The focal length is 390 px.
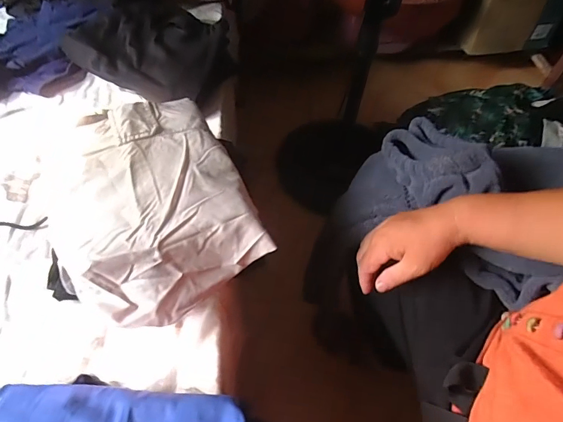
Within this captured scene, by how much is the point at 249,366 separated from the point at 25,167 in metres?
0.618

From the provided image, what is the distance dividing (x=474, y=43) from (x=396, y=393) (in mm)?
1269

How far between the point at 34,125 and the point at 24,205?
0.168 meters

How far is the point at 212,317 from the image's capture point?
478 millimetres

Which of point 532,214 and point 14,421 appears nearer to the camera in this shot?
point 14,421

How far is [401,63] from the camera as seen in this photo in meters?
1.534

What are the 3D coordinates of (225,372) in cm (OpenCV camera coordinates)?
(-6.5, 18.8, 45.0)

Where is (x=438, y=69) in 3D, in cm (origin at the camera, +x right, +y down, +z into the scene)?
(63.9, -57.6, 157.6)

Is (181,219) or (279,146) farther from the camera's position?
(279,146)

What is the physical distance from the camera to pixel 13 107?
67.1 cm

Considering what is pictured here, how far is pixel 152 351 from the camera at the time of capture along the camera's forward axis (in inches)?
18.29

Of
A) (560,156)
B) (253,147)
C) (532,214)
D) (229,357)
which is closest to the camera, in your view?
(532,214)

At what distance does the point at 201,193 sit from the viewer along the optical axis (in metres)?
0.447

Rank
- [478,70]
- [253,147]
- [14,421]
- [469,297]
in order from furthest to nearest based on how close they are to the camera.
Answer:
[478,70] → [253,147] → [469,297] → [14,421]

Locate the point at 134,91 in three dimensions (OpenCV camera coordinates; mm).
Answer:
(-253, -204, 661)

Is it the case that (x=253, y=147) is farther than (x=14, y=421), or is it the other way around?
(x=253, y=147)

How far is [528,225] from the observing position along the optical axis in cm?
42.0

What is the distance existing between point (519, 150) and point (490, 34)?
3.476 feet

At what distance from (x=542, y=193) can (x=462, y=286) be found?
6.19 inches

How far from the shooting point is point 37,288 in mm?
502

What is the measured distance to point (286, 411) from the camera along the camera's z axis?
87.3 centimetres

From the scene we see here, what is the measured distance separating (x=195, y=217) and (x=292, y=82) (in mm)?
1111

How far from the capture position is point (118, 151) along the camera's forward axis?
0.473 m
